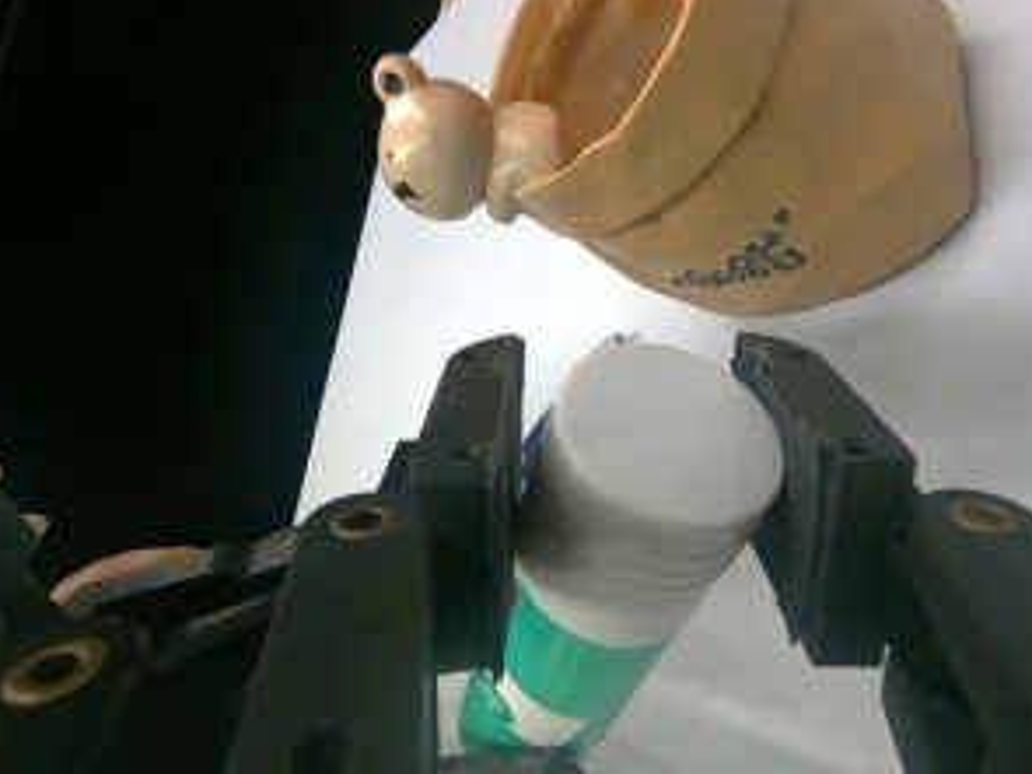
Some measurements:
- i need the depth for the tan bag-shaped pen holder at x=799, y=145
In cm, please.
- The depth is 13 centimeters.
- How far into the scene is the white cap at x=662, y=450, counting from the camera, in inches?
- 3 inches.
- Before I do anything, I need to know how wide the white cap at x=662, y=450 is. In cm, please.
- I'd put it at 2 centimeters.
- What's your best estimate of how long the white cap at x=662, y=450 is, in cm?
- around 3 centimeters
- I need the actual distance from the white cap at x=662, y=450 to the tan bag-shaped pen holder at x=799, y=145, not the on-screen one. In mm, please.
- Close to 71 millimeters.
